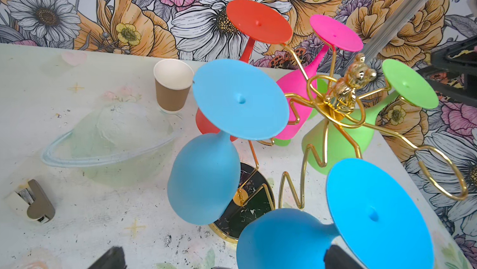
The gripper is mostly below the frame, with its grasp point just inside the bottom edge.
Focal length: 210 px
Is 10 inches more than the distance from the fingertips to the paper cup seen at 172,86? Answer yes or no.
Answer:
no
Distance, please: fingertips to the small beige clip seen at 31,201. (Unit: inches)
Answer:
14.8 inches in a straight line.
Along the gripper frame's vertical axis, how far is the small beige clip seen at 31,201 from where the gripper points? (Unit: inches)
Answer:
It's 5.5 inches down in the gripper's frame.
